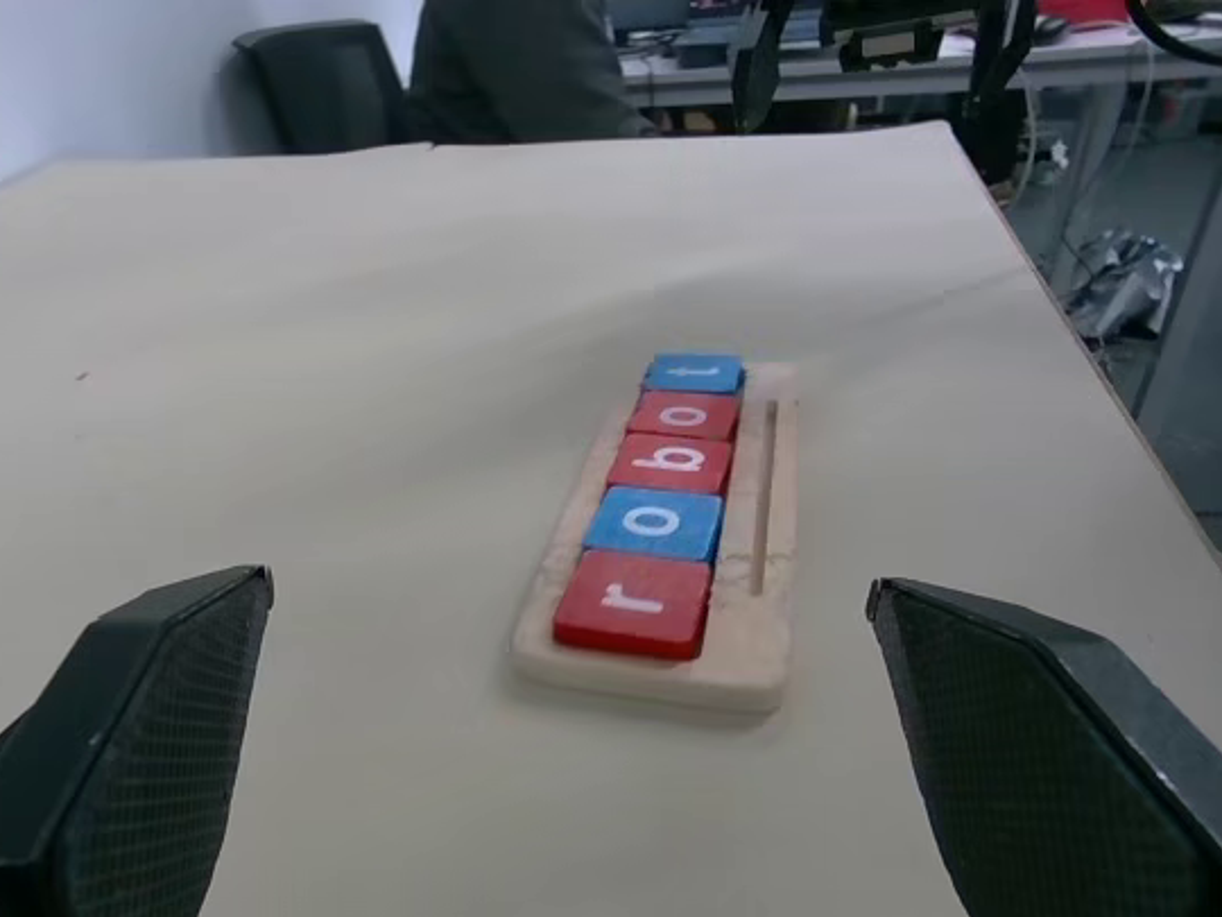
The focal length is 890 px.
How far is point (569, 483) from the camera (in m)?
0.282
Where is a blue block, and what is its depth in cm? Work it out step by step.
Position in the image: (641, 521)
Edges: (596, 516), (718, 530)
Apparent size = sqrt((718 - 596)^2 + (530 - 516)^2) = 123 px
Real size: about 3.0 cm
Distance from the camera = focal length * real size / apparent size = 890 * 3.0 / 123 = 21.7 cm
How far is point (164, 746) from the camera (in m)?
0.071
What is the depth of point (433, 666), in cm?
21.1
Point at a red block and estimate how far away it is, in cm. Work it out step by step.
Position in the image: (637, 605)
Edges: (565, 596), (704, 614)
Apparent size = sqrt((704 - 565)^2 + (614 - 596)^2) = 140 px
Real size: about 3.0 cm
Distance from the camera = focal length * real size / apparent size = 890 * 3.0 / 140 = 19.1 cm
